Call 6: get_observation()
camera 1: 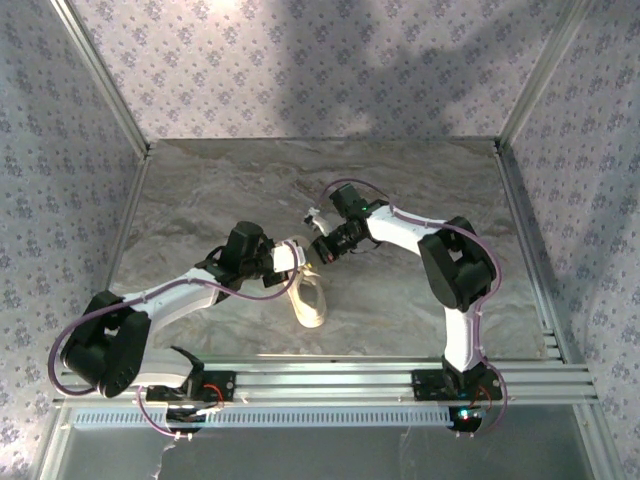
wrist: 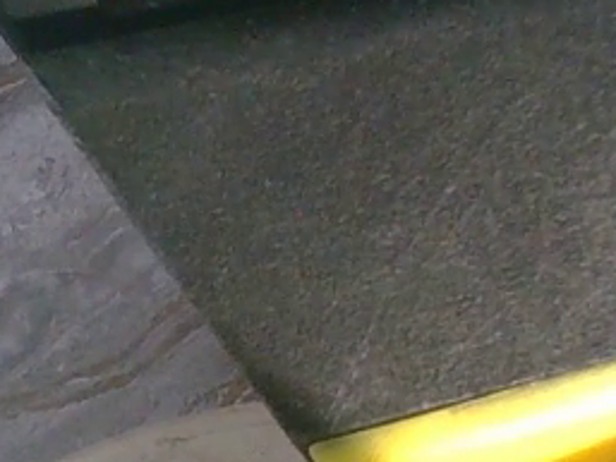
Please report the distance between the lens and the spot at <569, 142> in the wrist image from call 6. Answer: 73 millimeters
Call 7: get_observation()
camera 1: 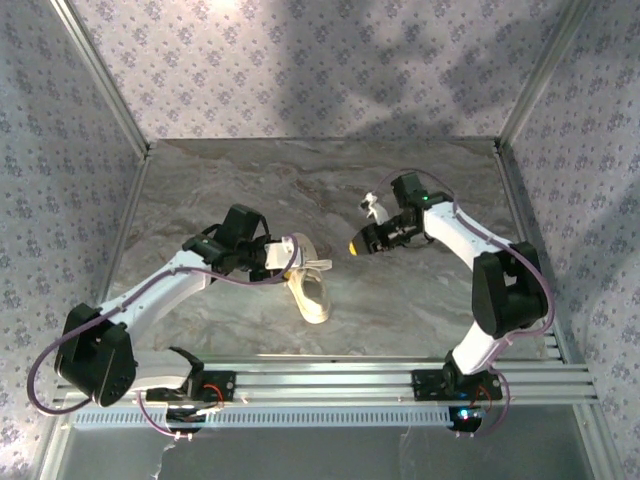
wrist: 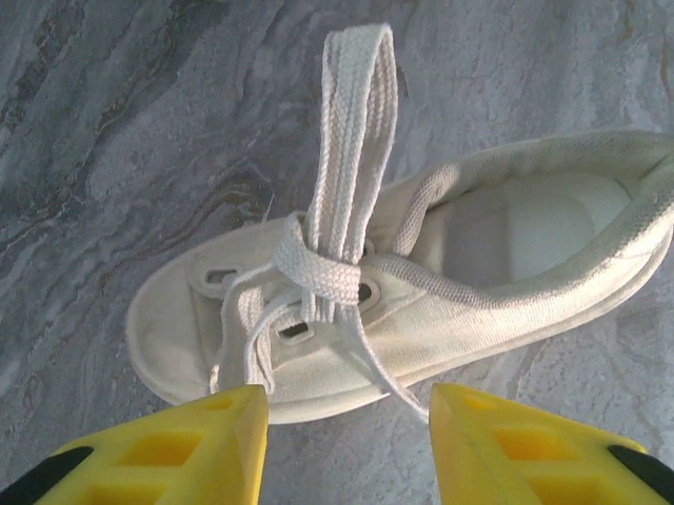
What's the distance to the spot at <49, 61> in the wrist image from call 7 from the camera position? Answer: 324 millimeters
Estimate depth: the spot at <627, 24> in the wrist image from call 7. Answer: 210 millimeters
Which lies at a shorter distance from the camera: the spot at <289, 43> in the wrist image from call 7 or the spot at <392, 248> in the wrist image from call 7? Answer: the spot at <392, 248> in the wrist image from call 7
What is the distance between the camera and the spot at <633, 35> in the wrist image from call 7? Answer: 208 millimeters
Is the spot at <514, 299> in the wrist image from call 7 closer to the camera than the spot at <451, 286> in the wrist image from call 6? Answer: nope
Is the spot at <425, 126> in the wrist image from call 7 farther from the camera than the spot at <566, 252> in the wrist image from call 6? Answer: yep
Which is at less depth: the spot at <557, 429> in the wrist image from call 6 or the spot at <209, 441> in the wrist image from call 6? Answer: the spot at <557, 429> in the wrist image from call 6
